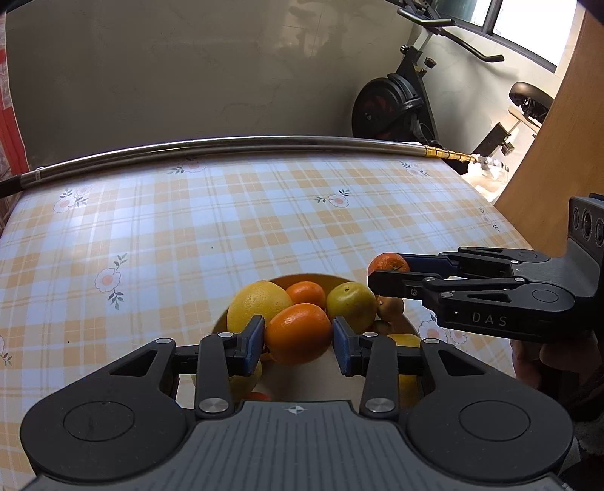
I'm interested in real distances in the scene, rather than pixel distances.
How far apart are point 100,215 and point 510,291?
42.2 cm

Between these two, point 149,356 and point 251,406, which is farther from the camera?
point 149,356

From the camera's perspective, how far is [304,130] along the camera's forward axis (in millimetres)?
1551

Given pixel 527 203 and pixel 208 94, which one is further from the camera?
pixel 208 94

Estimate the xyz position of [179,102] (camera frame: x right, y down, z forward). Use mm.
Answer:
(-574, -747, 1152)

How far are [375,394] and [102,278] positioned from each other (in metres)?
0.29

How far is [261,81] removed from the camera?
1228 millimetres

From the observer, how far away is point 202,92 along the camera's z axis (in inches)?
45.84

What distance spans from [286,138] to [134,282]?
350 millimetres

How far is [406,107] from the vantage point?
1071 millimetres

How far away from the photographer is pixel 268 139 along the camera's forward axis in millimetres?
456

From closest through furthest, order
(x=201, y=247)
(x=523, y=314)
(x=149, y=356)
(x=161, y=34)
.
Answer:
(x=149, y=356) → (x=523, y=314) → (x=201, y=247) → (x=161, y=34)

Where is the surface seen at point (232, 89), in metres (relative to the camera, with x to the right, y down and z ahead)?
(-0.320, -0.826, 1.213)

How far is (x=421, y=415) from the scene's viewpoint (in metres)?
0.05

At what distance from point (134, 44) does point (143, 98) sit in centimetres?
29.4

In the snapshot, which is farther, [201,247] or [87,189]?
[87,189]

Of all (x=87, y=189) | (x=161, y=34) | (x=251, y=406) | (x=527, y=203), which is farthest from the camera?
(x=161, y=34)

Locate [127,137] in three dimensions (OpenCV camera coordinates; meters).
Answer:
(-0.860, -0.599, 1.164)

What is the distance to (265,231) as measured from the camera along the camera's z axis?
336 mm

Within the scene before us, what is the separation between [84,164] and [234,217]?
28.1cm

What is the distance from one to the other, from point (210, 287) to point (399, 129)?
3.999ft

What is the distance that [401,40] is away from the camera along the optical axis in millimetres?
1229

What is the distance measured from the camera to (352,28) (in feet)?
3.67
